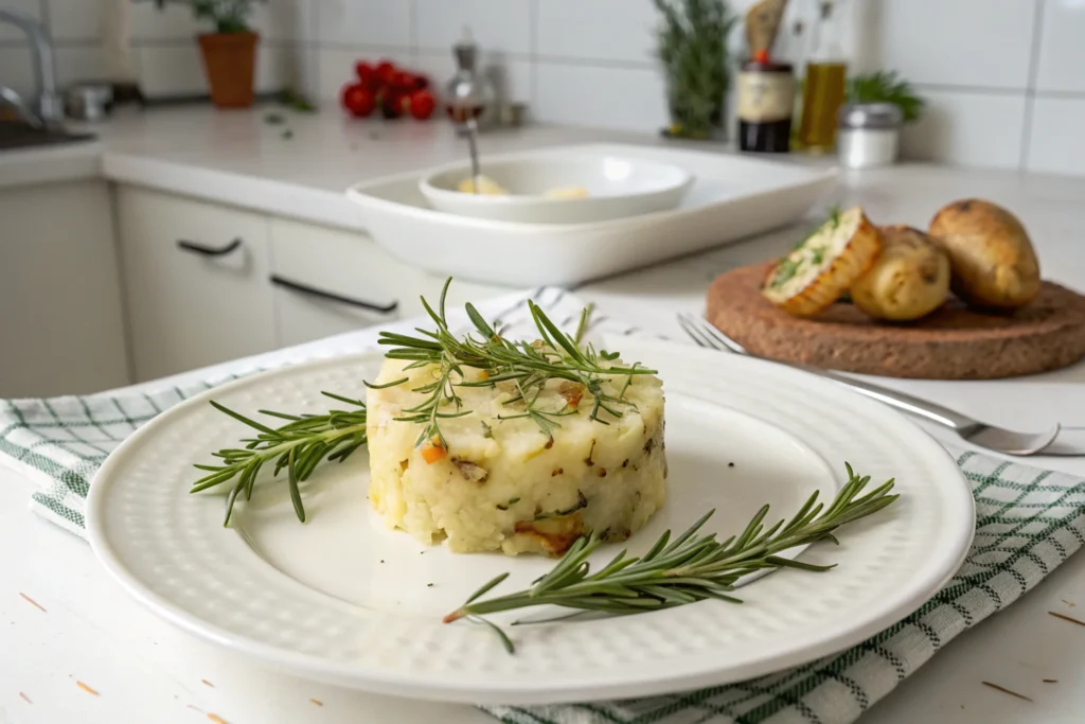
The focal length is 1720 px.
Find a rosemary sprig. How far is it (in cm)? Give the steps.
Location: (681, 561)
Opposite edges: (444, 620), (896, 496)
Size in pixels = √((896 − 444)² + (620 − 496)²) = 469 px
Actual size ≈ 15.2 cm
Depth = focal length × actual size / size in pixels = 1720 × 15.2 / 469 = 55.7 cm
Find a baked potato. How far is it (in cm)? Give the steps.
Location: (823, 264)
Opposite edges: (776, 305), (871, 224)
Size in pixels = √((871 − 776)² + (305 − 224)²) = 125 px
Actual size ≈ 6.0 cm
Depth = focal length × actual size / size in pixels = 1720 × 6.0 / 125 = 82.6 cm
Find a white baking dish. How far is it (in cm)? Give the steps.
Location: (590, 244)
Opposite edges: (381, 244), (833, 183)
Size in pixels = √((833 − 381)² + (244 − 183)²) = 456 px
Actual size ≈ 25.9 cm
Depth = focal length × actual size / size in pixels = 1720 × 25.9 / 456 = 97.7 cm
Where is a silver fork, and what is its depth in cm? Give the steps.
Location: (893, 399)
Opposite edges: (678, 320), (1046, 447)
Size in pixels = √((1046 − 678)² + (447 − 320)²) = 389 px
Actual size ≈ 16.2 cm
Depth = focal length × actual size / size in pixels = 1720 × 16.2 / 389 = 71.6 cm
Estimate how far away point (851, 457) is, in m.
0.639
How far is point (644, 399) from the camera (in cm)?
61.5
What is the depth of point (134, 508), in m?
0.591
